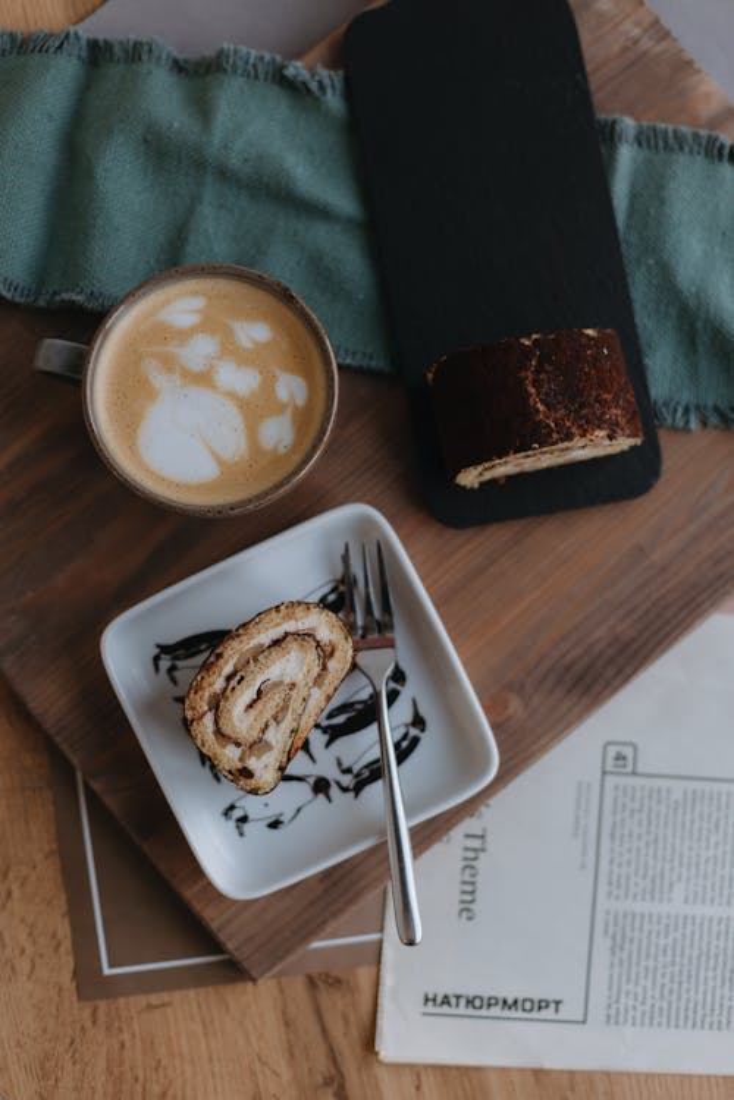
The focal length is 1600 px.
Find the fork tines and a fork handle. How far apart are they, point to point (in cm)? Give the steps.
Fork tines: at (369, 607), depth ≈ 69.3 cm
Fork handle: at (397, 833), depth ≈ 66.2 cm
Gap across the image ≈ 9.3 cm
Depth gap = 69.3 - 66.2 = 3.1 cm
Distance = √(gap across the image² + depth gap²) = √(9.3² + 3.1²) = 9.8 cm
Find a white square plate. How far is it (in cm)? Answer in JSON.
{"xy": [342, 734], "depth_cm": 69.7}
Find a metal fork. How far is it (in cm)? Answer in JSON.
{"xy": [378, 675], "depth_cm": 68.8}
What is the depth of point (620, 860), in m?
0.78
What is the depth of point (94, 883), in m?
0.74
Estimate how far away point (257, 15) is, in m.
0.75
